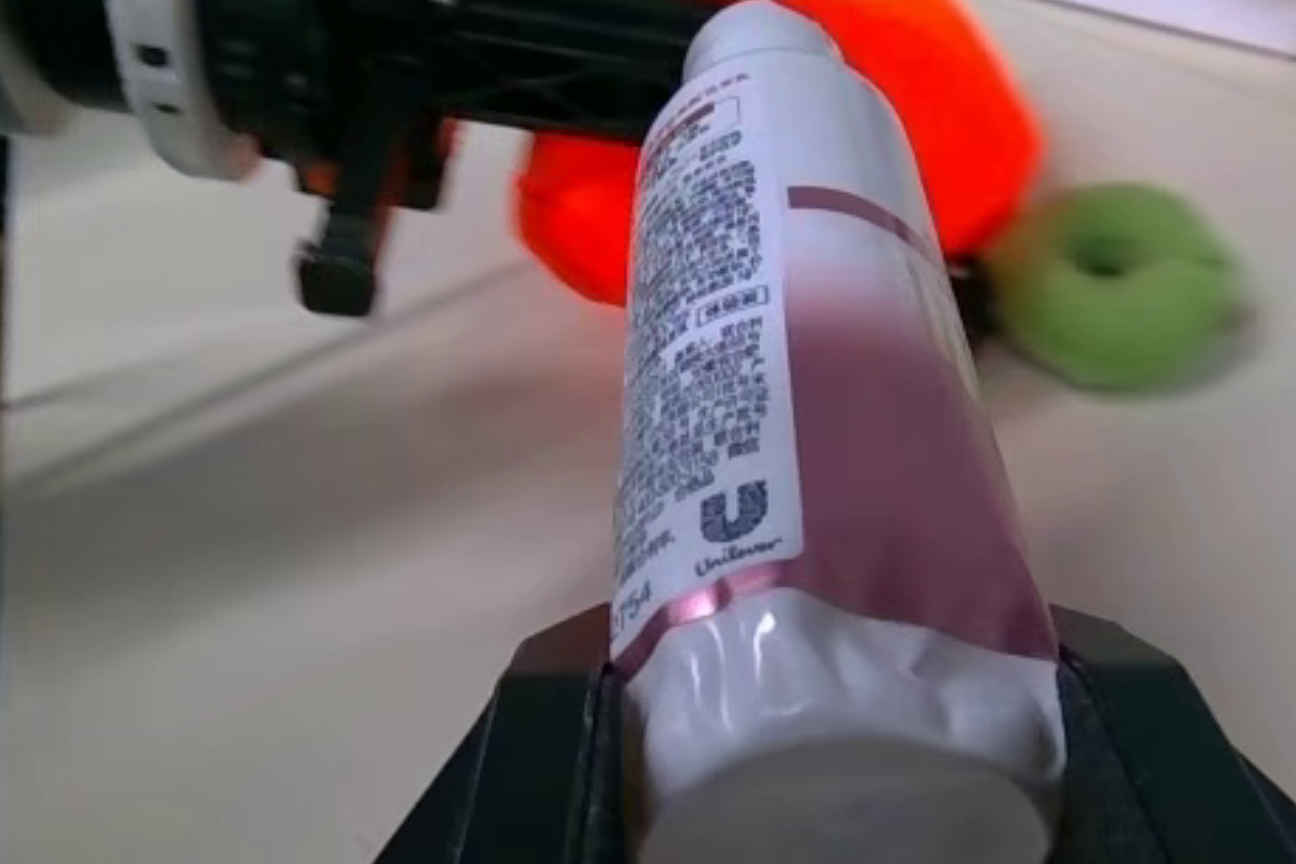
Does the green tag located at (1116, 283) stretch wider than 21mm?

Yes.

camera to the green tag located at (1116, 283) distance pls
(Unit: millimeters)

Maybe 242mm.

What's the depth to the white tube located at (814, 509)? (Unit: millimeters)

Around 77mm.

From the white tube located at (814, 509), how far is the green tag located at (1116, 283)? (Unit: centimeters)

Close to 19.3cm.

